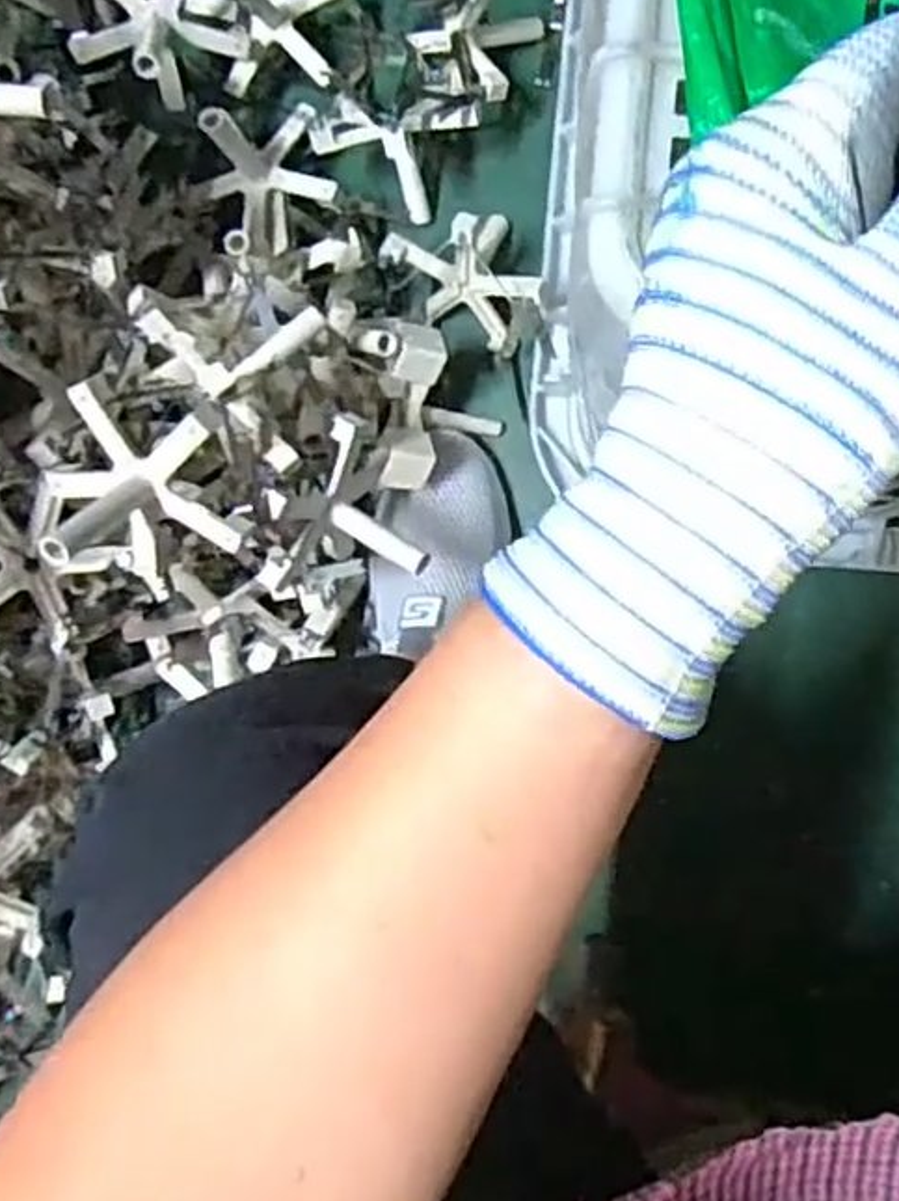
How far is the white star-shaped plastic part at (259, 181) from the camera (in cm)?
67.8
